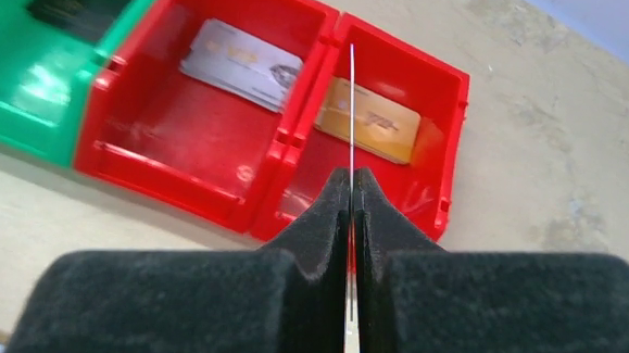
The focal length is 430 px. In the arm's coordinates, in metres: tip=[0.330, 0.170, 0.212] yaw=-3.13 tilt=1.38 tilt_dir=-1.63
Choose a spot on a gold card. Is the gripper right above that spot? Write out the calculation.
Gold card: at (387, 125)
Spot straight below the gripper: (268, 268)
Gap right in the picture ≈ 0.095 m
Gap up in the picture ≈ 0.129 m
Picture right, in the arm's axes = (cos(yaw), sin(yaw)) = (cos(-3.13), sin(-3.13)) = (-1.000, -0.012)
Picture up, in the arm's axes = (-sin(yaw), cos(yaw)) = (0.012, -1.000)
Move = gap right × picture right + gap up × picture up = 0.095 × (-1.000, -0.012) + 0.129 × (0.012, -1.000) = (-0.093, -0.130) m
New position = tip + move = (0.330, 0.170) + (-0.093, -0.130) = (0.237, 0.040) m
Length of the move = √((-0.093)² + (-0.130)²) = 0.160 m
Lined up (within 0.02 m)? 0.160 ≥ 0.02, so no
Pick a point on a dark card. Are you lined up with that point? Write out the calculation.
Dark card: at (80, 2)
Spot straight below the gripper: (268, 268)
Gap right in the picture ≈ -0.173 m
Gap up in the picture ≈ 0.196 m
Picture right, in the arm's axes = (cos(yaw), sin(yaw)) = (cos(-3.13), sin(-3.13)) = (-1.000, -0.012)
Picture up, in the arm's axes = (-sin(yaw), cos(yaw)) = (0.012, -1.000)
Move = gap right × picture right + gap up × picture up = -0.173 × (-1.000, -0.012) + 0.196 × (0.012, -1.000) = (0.175, -0.194) m
New position = tip + move = (0.330, 0.170) + (0.175, -0.194) = (0.505, -0.024) m
Length of the move = √(0.175² + (-0.194)²) = 0.261 m
Lined up (within 0.02 m)? 0.261 ≥ 0.02, so no
